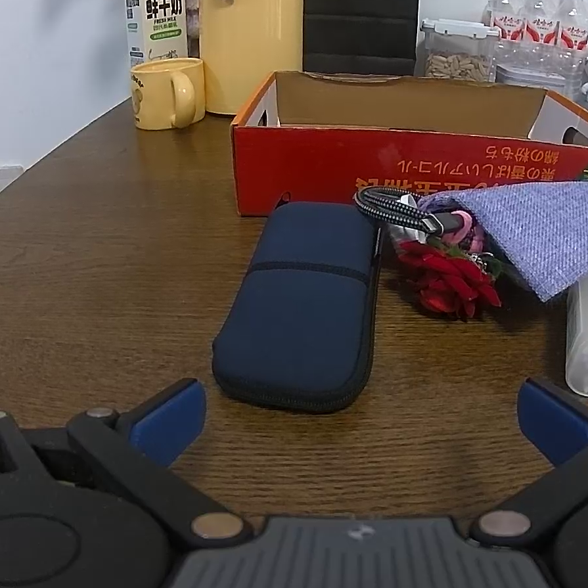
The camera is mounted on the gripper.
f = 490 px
**Question:** As seen in the photo, which lies farther from the camera: the purple cloth at (557, 230) or the cardboard box at (313, 138)?
**Answer:** The cardboard box

**Question:** Would you mind estimating how wide the navy pouch at (294, 343) is? Round it.
**Answer:** 3 inches

**Question:** What depth would a depth sensor at the camera report for the navy pouch at (294, 343)? Round it.
**Answer:** 9 inches

